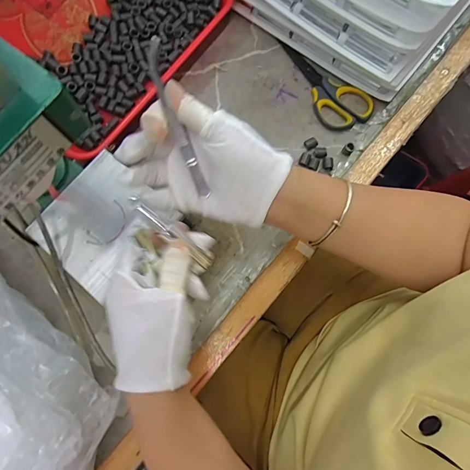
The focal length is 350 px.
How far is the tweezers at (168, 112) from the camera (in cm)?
27.0
